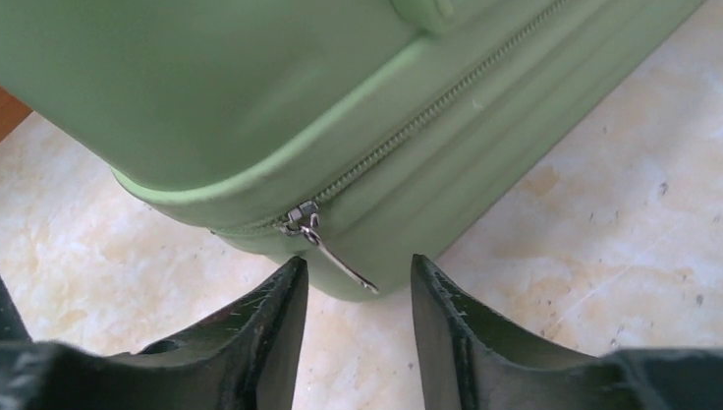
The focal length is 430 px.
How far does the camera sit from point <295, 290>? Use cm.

11.8 centimetres

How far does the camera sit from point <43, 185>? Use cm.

38.2 centimetres

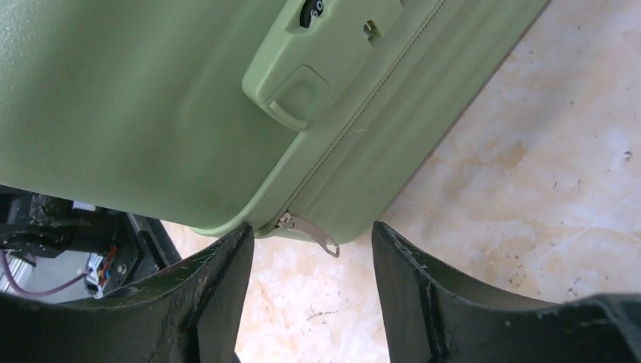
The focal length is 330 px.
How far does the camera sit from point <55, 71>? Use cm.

8.8 centimetres

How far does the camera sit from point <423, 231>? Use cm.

24.0 centimetres

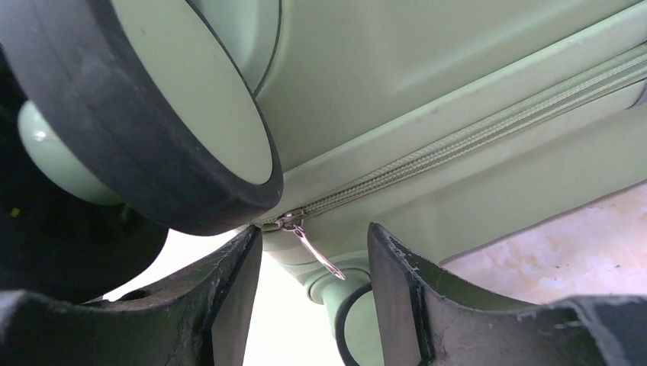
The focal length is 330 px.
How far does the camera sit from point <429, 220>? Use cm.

17.7 centimetres

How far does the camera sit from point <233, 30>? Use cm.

10.1 centimetres

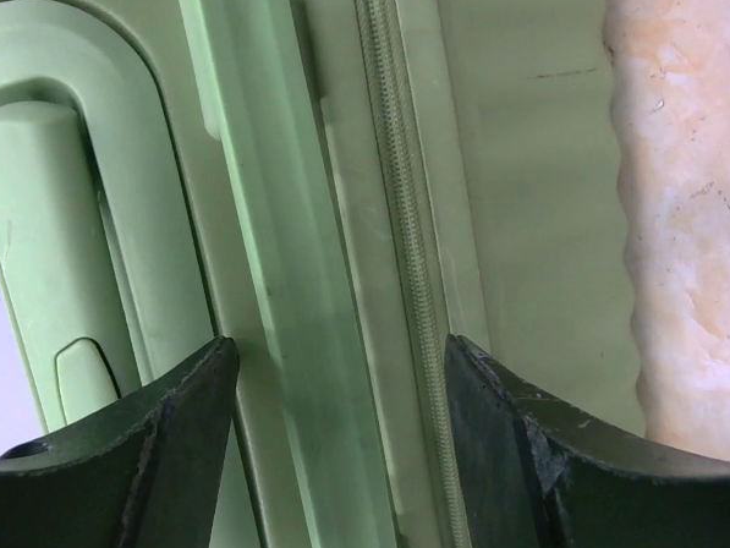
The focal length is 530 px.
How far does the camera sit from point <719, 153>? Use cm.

20.4 centimetres

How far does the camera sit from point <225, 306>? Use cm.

14.5 centimetres

